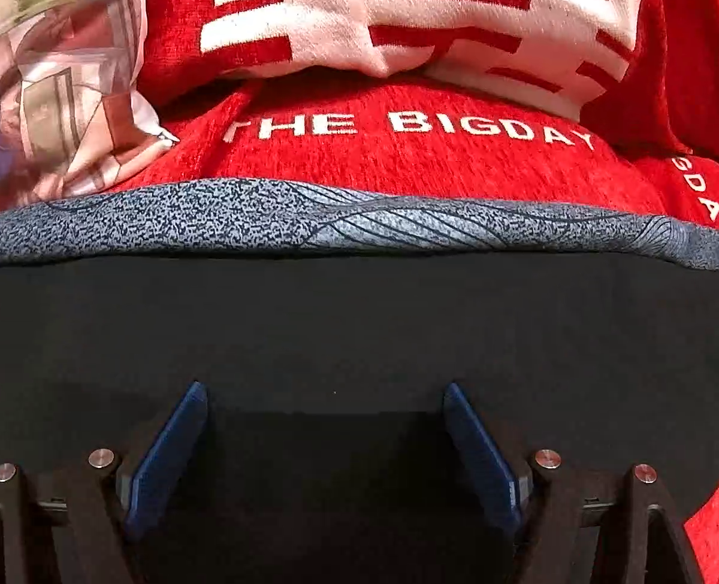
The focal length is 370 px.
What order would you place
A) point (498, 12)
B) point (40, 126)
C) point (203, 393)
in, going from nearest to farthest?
point (203, 393)
point (40, 126)
point (498, 12)

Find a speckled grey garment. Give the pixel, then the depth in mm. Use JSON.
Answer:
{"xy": [321, 222], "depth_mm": 151}

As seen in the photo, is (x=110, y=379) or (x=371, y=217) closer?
(x=110, y=379)

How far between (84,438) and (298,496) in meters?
0.08

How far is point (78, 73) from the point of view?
0.436ft

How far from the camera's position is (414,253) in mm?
158

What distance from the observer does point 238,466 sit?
0.10m

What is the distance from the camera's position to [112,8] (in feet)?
0.41

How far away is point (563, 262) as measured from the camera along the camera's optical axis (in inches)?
6.46

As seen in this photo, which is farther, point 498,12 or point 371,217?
point 498,12

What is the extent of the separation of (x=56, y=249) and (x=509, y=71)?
33.3 cm

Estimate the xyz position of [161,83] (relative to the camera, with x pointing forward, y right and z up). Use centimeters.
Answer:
(19.4, -13.0, 14.1)

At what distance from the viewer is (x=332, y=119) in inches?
8.95

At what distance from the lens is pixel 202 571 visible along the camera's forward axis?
82 mm

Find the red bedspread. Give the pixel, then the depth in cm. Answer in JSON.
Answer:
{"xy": [411, 156], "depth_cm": 21.1}

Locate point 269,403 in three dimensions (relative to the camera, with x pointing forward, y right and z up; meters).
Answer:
(0.118, -0.030, -0.038)

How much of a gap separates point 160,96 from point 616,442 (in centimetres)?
32.7

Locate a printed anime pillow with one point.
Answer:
[10, 50]

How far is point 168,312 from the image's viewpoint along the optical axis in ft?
0.42

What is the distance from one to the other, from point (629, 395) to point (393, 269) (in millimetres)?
125
